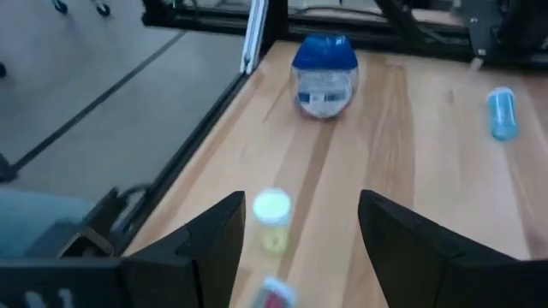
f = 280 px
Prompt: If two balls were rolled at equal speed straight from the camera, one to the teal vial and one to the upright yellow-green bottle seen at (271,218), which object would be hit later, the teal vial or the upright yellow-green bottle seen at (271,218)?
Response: the teal vial

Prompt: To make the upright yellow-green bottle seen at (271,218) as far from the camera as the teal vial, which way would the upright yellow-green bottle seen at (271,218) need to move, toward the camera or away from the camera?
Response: away from the camera

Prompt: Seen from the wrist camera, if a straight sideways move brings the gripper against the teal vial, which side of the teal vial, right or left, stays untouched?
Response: right

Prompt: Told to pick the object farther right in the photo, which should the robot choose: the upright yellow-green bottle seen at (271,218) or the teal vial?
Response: the teal vial

